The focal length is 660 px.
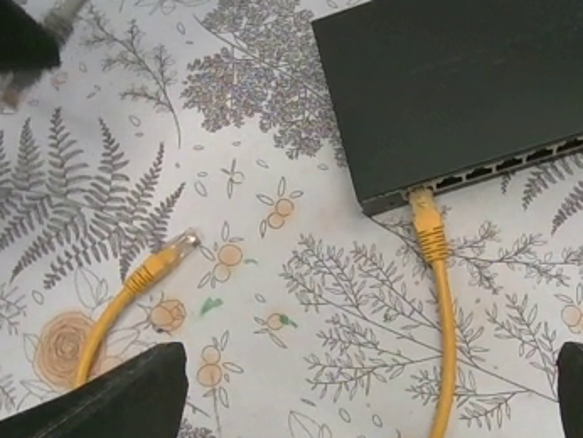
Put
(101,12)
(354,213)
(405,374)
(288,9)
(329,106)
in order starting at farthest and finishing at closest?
(101,12)
(288,9)
(329,106)
(354,213)
(405,374)

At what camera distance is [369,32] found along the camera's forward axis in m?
0.329

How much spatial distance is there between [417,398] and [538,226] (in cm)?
9.9

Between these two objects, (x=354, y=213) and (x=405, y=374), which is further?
(x=354, y=213)

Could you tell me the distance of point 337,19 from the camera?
0.336 metres

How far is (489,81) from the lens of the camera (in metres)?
0.304

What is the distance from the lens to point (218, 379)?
0.327 m

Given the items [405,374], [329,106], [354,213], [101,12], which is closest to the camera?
[405,374]

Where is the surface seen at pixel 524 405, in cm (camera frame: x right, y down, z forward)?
(10.4, 8.3, 28.0)

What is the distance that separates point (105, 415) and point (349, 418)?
0.211m

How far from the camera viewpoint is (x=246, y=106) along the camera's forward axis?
0.367 metres

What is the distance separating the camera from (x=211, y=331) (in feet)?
1.099

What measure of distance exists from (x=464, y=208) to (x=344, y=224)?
2.34 inches

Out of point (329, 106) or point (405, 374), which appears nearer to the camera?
point (405, 374)

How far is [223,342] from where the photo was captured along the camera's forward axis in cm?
33.1

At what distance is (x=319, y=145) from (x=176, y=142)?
3.18 inches

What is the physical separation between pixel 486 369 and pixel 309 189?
0.413 ft

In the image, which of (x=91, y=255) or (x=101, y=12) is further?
(x=101, y=12)

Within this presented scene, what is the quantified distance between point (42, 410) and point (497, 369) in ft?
0.747

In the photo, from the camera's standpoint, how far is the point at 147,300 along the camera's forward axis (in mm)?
351

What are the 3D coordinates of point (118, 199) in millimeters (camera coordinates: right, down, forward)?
(-92, -10, 373)

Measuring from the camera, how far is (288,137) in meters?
0.354

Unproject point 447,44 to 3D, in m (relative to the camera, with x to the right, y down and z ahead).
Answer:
(0.074, -0.083, 0.315)
